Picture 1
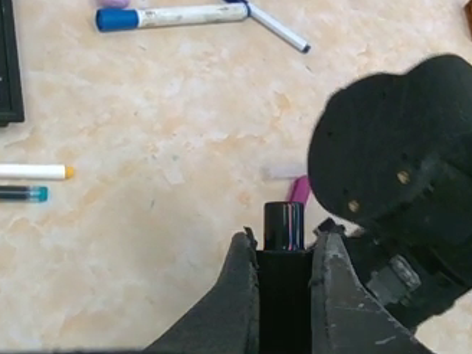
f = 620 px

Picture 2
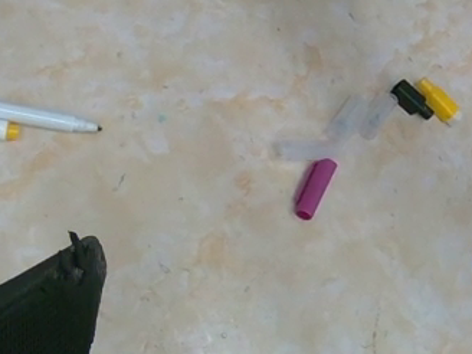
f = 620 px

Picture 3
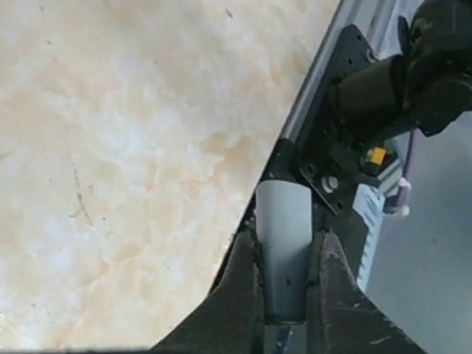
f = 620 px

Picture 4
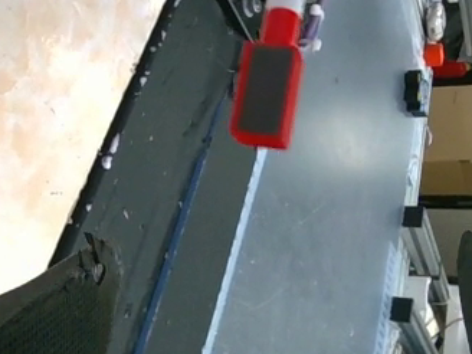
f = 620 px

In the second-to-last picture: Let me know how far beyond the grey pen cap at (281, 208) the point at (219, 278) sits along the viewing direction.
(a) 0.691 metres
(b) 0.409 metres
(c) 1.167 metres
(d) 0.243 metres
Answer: d
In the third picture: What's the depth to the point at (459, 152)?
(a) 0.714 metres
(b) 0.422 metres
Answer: a
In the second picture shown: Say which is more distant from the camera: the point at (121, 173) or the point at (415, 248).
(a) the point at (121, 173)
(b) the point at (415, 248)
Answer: b
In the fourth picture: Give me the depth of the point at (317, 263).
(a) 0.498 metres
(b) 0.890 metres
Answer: a
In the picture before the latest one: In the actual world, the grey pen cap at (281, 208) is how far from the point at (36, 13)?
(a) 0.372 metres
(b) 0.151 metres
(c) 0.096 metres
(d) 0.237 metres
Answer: d
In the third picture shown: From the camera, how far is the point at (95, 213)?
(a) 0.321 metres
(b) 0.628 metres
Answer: a
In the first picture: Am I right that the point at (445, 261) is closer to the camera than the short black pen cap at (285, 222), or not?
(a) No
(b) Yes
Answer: a
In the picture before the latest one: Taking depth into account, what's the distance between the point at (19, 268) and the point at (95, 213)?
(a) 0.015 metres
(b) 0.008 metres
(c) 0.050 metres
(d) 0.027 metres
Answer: c
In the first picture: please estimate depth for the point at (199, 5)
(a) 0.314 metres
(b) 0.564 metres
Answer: b
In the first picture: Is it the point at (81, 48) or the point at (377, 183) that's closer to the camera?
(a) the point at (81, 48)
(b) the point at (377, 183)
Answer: b
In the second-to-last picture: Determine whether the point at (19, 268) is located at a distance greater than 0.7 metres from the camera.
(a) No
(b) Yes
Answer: a
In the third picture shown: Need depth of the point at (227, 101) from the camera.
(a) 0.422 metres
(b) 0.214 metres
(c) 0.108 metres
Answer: a
